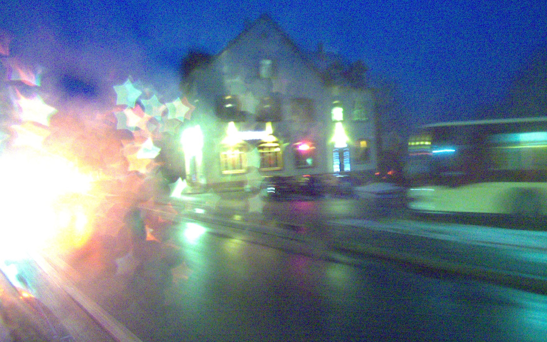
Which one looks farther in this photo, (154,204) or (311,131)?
(311,131)

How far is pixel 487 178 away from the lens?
8320 millimetres

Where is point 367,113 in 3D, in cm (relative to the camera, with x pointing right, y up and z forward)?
(1000, 601, 3058)

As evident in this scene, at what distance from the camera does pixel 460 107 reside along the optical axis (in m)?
8.63

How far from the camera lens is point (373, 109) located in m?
30.9

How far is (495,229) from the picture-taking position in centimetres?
664

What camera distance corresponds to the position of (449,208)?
862cm

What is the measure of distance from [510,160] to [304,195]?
42.1ft

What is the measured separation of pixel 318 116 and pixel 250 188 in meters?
10.5

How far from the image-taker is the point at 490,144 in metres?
8.29

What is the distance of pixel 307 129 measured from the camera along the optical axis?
88.8 feet

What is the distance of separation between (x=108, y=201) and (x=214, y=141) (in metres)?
10.3

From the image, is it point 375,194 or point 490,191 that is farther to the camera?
point 375,194

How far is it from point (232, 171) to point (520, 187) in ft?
63.3

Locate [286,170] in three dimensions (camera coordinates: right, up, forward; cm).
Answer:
(117, 6, 2615)

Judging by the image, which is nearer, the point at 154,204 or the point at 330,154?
the point at 154,204

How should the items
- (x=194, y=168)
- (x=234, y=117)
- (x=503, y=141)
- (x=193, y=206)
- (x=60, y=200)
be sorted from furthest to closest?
1. (x=194, y=168)
2. (x=234, y=117)
3. (x=60, y=200)
4. (x=193, y=206)
5. (x=503, y=141)

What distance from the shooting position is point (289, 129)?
26.3 m

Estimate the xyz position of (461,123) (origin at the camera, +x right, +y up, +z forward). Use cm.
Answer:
(563, 140, 864)

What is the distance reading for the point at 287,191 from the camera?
18867 millimetres

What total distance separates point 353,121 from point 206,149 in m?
15.6

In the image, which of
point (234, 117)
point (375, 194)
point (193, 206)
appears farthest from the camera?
point (234, 117)

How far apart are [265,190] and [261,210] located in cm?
884
